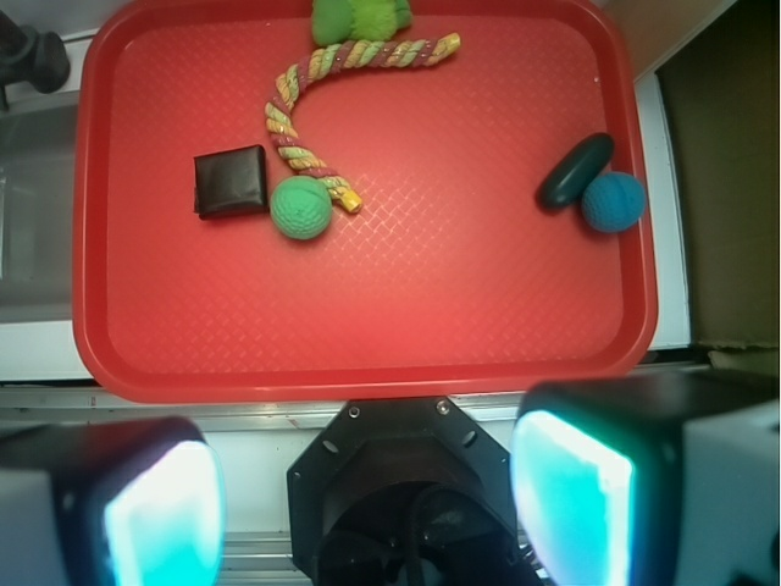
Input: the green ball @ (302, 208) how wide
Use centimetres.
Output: Approx. 3.9 cm
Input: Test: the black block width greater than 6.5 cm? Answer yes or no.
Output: No
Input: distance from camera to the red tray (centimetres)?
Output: Approx. 28.3 cm
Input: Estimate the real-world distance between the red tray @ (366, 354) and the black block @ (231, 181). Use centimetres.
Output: Approx. 15.0 cm
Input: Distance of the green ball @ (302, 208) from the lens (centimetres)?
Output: Approx. 25.4 cm
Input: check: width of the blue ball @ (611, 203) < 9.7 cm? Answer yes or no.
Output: Yes
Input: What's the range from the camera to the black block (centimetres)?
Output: Approx. 26.8 cm
